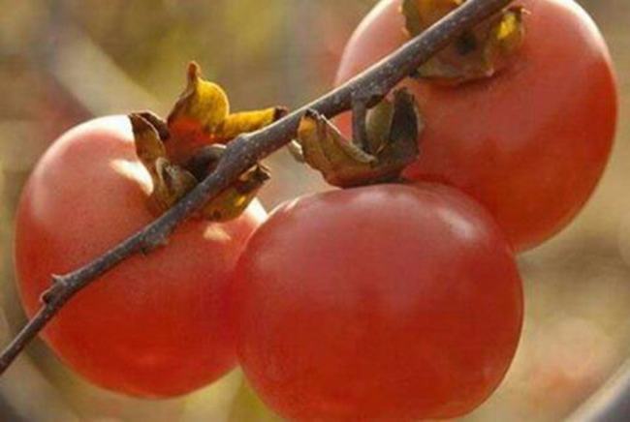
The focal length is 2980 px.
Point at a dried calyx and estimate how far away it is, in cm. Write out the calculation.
Position in the image: (197, 148)
Opposite edges: (195, 63), (203, 216)
Size in pixels = √((203 − 195)² + (216 − 63)²) = 153 px
Actual size ≈ 2.7 cm
Distance = focal length × actual size / size in pixels = 2980 × 2.7 / 153 = 52.6 cm
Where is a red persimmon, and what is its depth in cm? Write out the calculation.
Position in the image: (137, 294)
Opposite edges: (53, 143), (193, 389)
Size in pixels = √((193 − 53)² + (389 − 143)²) = 283 px
Actual size ≈ 4.9 cm
Distance = focal length × actual size / size in pixels = 2980 × 4.9 / 283 = 51.6 cm
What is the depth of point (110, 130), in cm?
53.4
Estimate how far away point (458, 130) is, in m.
0.52
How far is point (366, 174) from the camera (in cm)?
51.0
